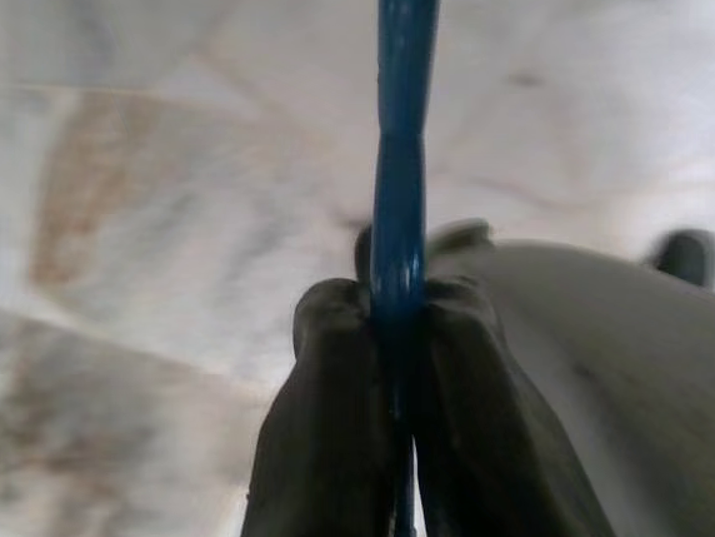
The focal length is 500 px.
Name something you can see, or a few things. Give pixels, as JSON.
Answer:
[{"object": "blue hanger", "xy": [399, 162]}]

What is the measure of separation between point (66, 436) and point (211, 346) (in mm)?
257

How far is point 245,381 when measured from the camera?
2.097ft

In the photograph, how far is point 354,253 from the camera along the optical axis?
0.611 meters

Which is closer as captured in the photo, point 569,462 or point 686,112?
point 569,462

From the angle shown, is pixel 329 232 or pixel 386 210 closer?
pixel 386 210

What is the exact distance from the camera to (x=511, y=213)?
0.593m

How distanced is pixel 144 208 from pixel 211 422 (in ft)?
0.943

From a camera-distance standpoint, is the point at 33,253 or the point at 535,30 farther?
the point at 33,253

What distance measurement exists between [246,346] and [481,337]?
0.588m

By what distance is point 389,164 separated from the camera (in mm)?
86

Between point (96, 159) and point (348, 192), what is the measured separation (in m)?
0.307

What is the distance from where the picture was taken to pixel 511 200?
0.589 metres

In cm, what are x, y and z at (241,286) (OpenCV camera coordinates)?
(-14.3, 2.2, 62.4)

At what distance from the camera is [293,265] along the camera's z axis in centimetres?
61.6

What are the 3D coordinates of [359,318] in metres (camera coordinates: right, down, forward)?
(0.000, 0.008, 0.078)

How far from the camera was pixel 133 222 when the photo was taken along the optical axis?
0.624 meters

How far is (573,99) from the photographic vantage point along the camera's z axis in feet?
1.804
